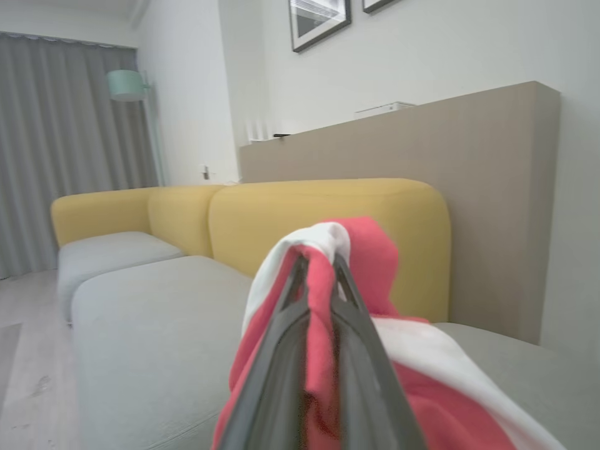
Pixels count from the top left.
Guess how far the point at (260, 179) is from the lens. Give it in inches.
Approximately 67.4 inches.

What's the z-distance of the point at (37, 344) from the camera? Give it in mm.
Somewhere near 1439 millimeters.

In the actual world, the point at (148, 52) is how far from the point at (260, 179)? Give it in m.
roughly 2.082 meters

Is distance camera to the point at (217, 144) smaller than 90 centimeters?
No.

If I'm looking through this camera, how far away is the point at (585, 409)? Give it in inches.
About 14.4 inches from the camera.

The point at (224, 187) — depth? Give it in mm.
I'd estimate 1554 millimeters.

